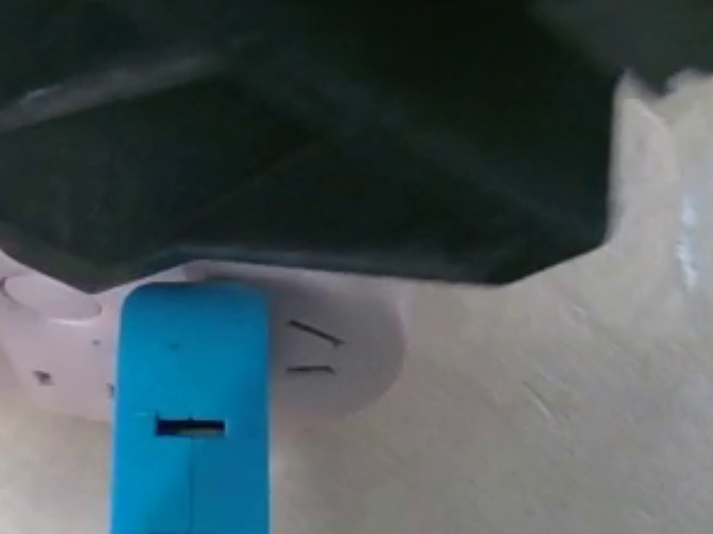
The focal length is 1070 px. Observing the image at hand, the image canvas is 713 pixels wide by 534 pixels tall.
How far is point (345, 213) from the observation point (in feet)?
0.254

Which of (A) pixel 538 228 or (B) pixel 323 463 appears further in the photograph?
(B) pixel 323 463

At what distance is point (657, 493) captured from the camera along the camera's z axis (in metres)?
0.185

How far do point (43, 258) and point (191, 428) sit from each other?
0.024 metres

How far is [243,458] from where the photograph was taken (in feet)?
0.360

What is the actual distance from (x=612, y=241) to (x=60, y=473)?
11.1cm

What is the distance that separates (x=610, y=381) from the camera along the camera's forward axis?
19.0cm

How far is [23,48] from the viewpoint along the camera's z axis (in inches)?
3.13

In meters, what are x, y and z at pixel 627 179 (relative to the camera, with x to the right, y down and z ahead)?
(0.048, -0.015, 0.196)

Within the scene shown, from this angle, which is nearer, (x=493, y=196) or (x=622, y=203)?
(x=493, y=196)

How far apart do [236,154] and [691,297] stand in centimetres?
12.6

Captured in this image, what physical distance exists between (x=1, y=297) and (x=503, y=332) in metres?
0.093

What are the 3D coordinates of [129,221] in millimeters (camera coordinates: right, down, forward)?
(-22, -4, 100)

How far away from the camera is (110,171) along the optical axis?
94 mm

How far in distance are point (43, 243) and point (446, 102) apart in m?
0.067

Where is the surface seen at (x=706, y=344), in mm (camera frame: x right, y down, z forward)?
(61, 14, 189)

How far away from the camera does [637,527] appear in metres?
0.184

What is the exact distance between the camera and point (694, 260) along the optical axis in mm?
192

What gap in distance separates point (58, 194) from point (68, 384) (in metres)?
0.058

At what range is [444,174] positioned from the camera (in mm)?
57
